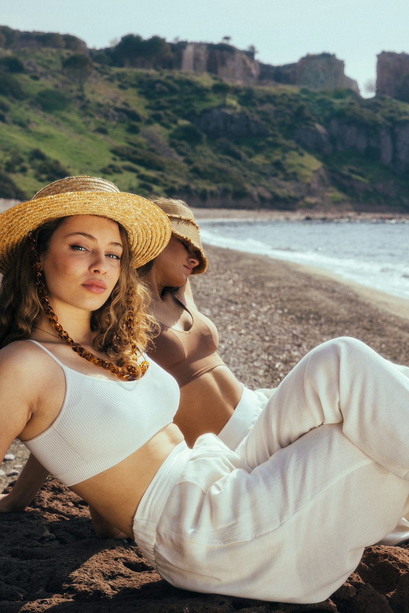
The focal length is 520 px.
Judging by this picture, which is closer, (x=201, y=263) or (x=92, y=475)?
(x=92, y=475)

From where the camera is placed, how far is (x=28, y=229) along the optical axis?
214cm

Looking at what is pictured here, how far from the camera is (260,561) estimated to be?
174 cm

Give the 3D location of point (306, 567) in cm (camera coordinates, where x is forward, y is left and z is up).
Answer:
(176, -34, -88)

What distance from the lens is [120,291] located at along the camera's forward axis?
7.88ft

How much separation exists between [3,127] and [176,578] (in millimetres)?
65729

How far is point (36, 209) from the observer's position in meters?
2.05

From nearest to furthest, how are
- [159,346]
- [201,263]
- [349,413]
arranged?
[349,413], [159,346], [201,263]

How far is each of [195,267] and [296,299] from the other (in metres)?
7.63

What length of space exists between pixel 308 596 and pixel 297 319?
7.49 meters

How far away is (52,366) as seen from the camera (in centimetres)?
182

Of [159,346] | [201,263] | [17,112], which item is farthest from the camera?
[17,112]

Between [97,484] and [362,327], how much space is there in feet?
25.9

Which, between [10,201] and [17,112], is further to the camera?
[17,112]

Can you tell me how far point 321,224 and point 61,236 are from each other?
5983 centimetres

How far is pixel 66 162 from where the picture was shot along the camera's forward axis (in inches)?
2232

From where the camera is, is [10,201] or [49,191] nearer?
[49,191]

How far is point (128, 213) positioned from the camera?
2.29 meters

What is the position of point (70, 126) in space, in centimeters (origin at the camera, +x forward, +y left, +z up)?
(6969, 1803, 2412)

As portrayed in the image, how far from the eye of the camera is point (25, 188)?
44594mm

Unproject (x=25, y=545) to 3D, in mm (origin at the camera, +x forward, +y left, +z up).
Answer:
(2359, 813, -1088)

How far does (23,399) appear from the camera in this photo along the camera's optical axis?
171 cm

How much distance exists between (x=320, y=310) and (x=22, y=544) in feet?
27.2
